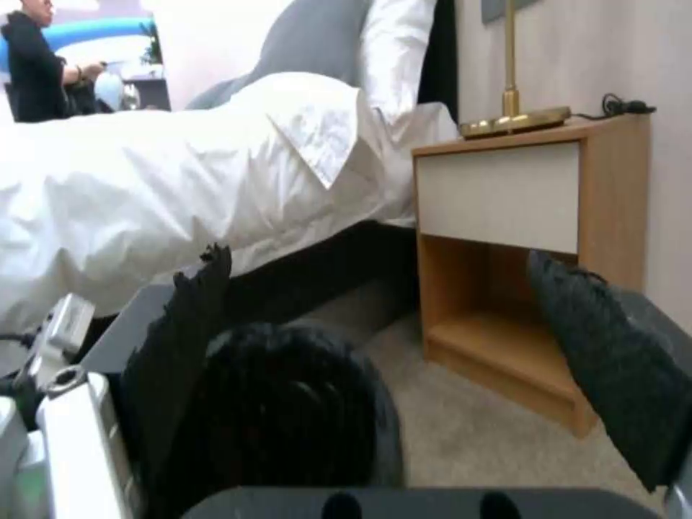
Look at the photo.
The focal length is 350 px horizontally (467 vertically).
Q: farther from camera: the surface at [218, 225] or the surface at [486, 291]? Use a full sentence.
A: When the surface at [218, 225] and the surface at [486, 291] are compared by camera distance, the farther is the surface at [486, 291].
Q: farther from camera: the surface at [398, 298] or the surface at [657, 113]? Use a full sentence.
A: When the surface at [398, 298] and the surface at [657, 113] are compared by camera distance, the farther is the surface at [398, 298].
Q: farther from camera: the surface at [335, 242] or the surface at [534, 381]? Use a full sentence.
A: When the surface at [335, 242] and the surface at [534, 381] are compared by camera distance, the farther is the surface at [335, 242].
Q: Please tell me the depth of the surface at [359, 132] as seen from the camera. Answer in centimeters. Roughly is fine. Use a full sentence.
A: From where the picture was taken, the surface at [359, 132] is about 67 cm away.
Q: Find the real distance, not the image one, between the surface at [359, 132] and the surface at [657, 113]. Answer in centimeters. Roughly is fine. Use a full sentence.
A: The direct distance between the surface at [359, 132] and the surface at [657, 113] works out to 64 cm.
